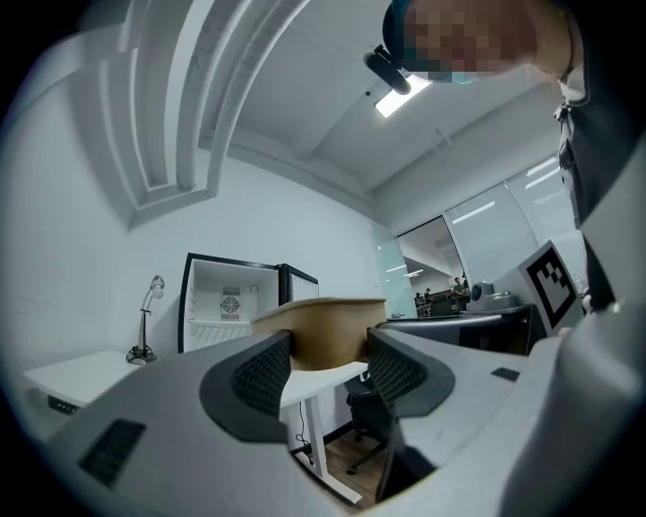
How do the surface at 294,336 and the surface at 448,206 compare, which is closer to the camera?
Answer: surface at 294,336
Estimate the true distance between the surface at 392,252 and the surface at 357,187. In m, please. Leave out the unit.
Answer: 1.38
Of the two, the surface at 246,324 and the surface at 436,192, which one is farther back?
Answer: surface at 436,192
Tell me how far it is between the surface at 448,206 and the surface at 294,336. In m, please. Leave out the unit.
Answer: 2.79
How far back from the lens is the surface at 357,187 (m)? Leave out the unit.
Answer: 2.71
